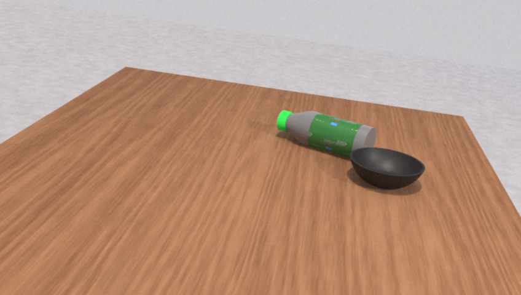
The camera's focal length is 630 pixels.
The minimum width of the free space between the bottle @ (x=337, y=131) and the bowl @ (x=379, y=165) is 0.007 m.
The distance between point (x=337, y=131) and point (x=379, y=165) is 0.075 m.
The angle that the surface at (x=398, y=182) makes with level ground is 59°.
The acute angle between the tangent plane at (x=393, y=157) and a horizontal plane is 64°.
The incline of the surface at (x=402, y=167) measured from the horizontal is 52°.
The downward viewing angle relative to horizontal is 20°.
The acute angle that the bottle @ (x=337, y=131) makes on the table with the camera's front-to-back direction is 62°.
